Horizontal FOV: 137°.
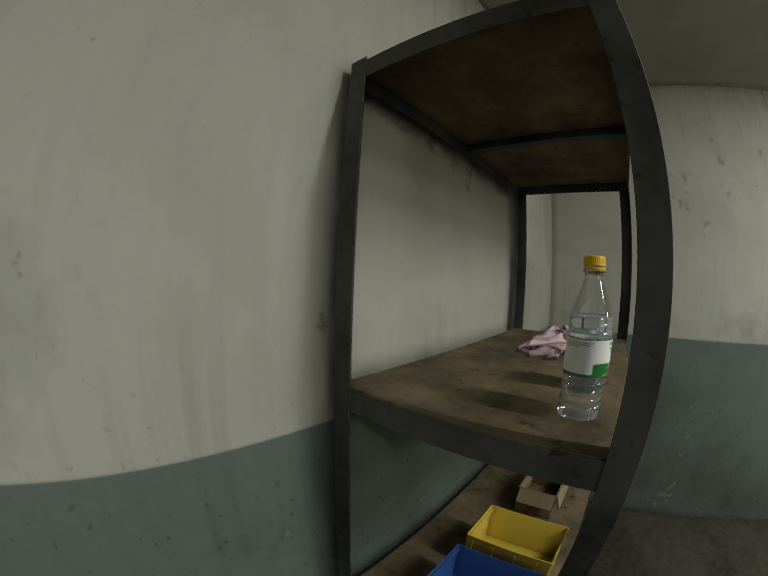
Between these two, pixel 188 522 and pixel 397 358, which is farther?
pixel 397 358

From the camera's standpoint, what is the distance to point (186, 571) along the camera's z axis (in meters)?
0.300

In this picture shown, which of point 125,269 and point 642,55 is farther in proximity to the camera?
point 642,55

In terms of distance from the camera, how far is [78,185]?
22.9 cm

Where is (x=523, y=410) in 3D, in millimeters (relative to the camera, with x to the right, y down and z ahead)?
(194, 171, 398)

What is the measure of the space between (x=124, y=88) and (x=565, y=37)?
61.2cm

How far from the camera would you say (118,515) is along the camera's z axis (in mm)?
245

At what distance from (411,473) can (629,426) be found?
646 mm

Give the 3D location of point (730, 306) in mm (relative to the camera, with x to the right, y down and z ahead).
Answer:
(1910, 102, 1030)

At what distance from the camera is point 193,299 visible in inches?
13.92

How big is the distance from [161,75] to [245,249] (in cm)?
27.1

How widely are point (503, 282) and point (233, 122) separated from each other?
1014 millimetres

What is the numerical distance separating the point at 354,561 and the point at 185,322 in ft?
2.314

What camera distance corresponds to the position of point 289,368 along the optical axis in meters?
0.469

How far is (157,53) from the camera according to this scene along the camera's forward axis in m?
0.264

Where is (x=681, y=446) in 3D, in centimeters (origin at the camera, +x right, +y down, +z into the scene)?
(176.3, 93.9, 115.6)

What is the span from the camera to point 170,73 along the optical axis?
0.286 m

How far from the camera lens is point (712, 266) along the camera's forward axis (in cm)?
111.3

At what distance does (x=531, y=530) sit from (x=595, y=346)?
0.674 metres

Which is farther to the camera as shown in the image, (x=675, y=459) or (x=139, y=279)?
(x=675, y=459)

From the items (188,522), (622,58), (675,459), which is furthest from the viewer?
(675,459)

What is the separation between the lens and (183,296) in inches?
13.51

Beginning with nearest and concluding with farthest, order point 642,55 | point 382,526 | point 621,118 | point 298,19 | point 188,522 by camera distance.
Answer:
point 188,522 → point 298,19 → point 621,118 → point 382,526 → point 642,55
